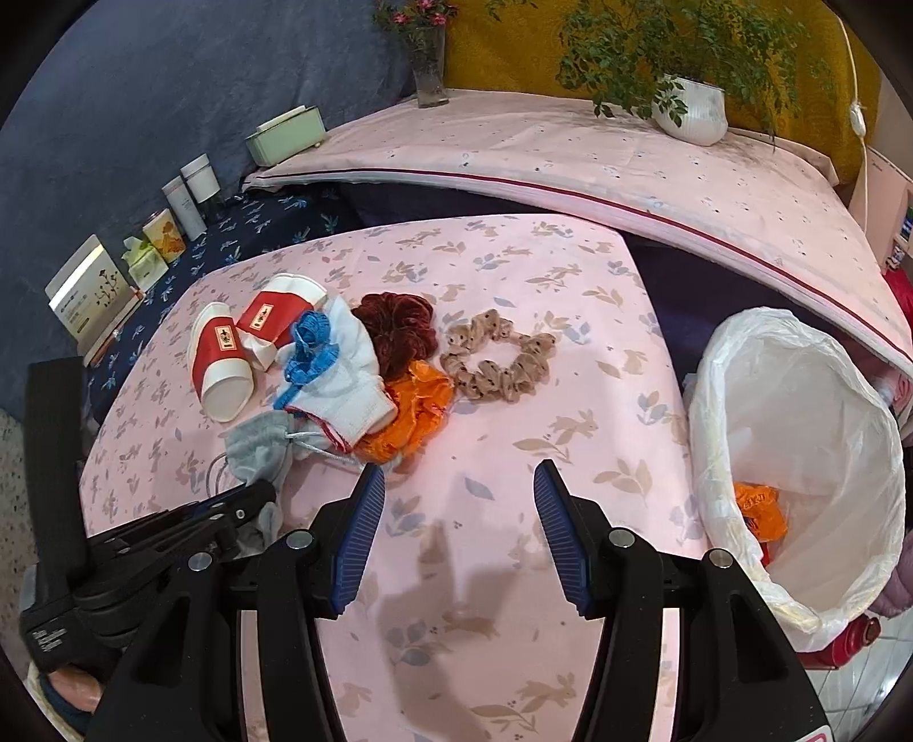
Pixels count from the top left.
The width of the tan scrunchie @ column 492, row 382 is 75 mm.
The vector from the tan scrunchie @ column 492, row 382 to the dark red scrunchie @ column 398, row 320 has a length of 85 mm.
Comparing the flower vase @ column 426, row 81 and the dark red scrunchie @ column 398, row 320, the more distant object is the flower vase.
